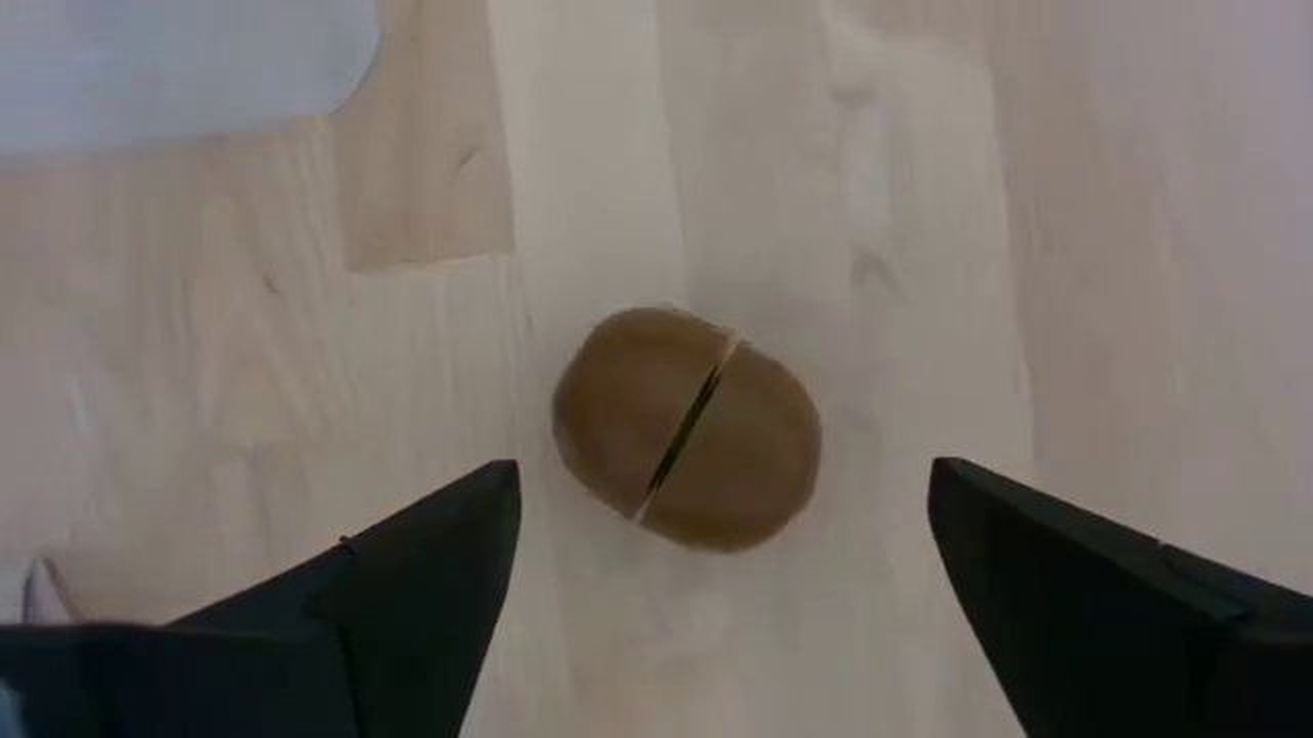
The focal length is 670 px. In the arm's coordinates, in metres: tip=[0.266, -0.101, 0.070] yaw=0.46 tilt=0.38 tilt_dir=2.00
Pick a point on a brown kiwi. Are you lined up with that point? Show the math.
Brown kiwi: at (686, 419)
Spot straight below the gripper: (705, 457)
Error right in the image ≈ -0.005 m
Error up in the image ≈ 0.009 m
Image right, in the arm's axes = (cos(yaw), sin(yaw)) = (cos(0.46), sin(0.46)) = (0.896, 0.444)
Image up, in the arm's axes = (-sin(yaw), cos(yaw)) = (-0.444, 0.896)
Move = error right × image right + error up × image up = -0.005 × (0.896, 0.444) + 0.009 × (-0.444, 0.896) = (-0.008, 0.006) m
New position = tip + move = (0.266, -0.101) + (-0.008, 0.006) = (0.258, -0.095) m
Distance to move = √((-0.008)² + 0.006²) = 0.010 m
Lined up (within 0.02 m)? 0.010 < 0.02, so yes
